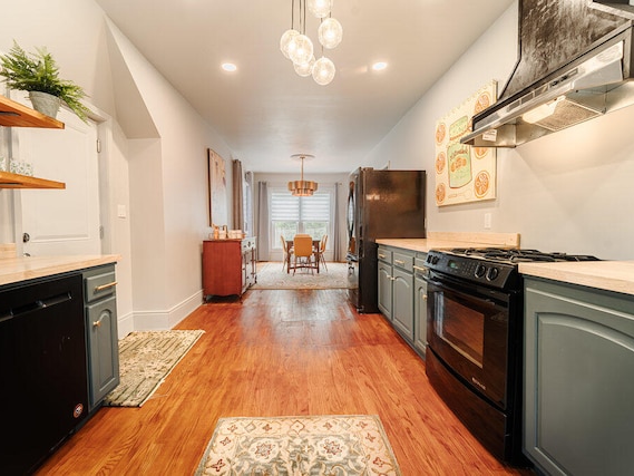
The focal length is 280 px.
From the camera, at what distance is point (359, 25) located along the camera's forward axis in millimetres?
2268

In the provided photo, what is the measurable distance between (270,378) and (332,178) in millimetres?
7361

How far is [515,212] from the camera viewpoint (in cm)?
213

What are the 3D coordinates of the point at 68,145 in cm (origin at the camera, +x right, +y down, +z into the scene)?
(-196, -73, 217)

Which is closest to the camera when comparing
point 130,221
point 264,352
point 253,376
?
point 253,376

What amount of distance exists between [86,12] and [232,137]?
3210 millimetres

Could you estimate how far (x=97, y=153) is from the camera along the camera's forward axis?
2.51 meters

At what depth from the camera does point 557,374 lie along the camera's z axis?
1099 mm

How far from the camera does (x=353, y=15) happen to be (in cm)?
216

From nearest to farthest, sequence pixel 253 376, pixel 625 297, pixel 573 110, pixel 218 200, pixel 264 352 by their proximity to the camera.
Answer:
1. pixel 625 297
2. pixel 573 110
3. pixel 253 376
4. pixel 264 352
5. pixel 218 200

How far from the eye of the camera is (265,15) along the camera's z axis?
215cm

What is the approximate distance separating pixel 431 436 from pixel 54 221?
2.88 meters

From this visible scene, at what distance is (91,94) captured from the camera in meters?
2.31

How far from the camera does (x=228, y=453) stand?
1358 mm

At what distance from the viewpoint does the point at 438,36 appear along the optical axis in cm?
243

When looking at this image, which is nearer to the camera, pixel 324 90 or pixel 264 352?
pixel 264 352

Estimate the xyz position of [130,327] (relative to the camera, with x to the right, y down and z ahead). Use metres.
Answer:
(-1.94, 0.93, 2.88)

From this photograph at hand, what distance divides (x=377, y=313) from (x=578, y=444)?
102 inches

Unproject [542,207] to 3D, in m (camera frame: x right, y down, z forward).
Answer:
(1.46, -0.19, 1.89)

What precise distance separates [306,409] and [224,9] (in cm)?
281

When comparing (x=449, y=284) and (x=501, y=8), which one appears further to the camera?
(x=501, y=8)

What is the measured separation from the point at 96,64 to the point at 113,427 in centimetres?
268

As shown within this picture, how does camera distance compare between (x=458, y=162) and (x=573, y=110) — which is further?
(x=458, y=162)
